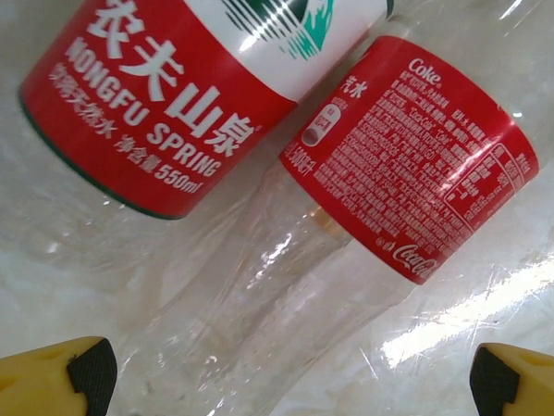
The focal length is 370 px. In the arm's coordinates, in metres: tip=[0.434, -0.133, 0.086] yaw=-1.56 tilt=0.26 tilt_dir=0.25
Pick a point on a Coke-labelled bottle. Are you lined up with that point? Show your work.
Coke-labelled bottle: pixel (407, 157)
Where the gripper would land: (302, 271)
Offset right in the picture ≈ 0.027 m
Offset up in the picture ≈ 0.051 m
Picture right, in the arm's axes = (cos(yaw), sin(yaw)) = (cos(-1.56), sin(-1.56)) = (0.011, -1.000)
Picture up, in the arm's axes = (-sin(yaw), cos(yaw)) = (1.000, 0.011)
Move = offset right × picture right + offset up × picture up = 0.027 × (0.011, -1.000) + 0.051 × (1.000, 0.011) = (0.051, -0.026) m
New position = tip + move = (0.434, -0.133) + (0.051, -0.026) = (0.485, -0.159) m
Length of the move = √(0.051² + (-0.026)²) = 0.057 m
Lined up (within 0.02 m)? 0.057 ≥ 0.02, so no
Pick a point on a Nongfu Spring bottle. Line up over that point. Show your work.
Nongfu Spring bottle: pixel (157, 120)
Where the gripper would land: (302, 271)
Offset right in the picture ≈ -0.035 m
Offset up in the picture ≈ 0.059 m
Picture right, in the arm's axes = (cos(yaw), sin(yaw)) = (cos(-1.56), sin(-1.56)) = (0.011, -1.000)
Picture up, in the arm's axes = (-sin(yaw), cos(yaw)) = (1.000, 0.011)
Move = offset right × picture right + offset up × picture up = -0.035 × (0.011, -1.000) + 0.059 × (1.000, 0.011) = (0.059, 0.036) m
New position = tip + move = (0.434, -0.133) + (0.059, 0.036) = (0.493, -0.097) m
Length of the move = √(0.059² + 0.036²) = 0.069 m
Lined up to begin with (within 0.02 m)? 0.069 ≥ 0.02, so no
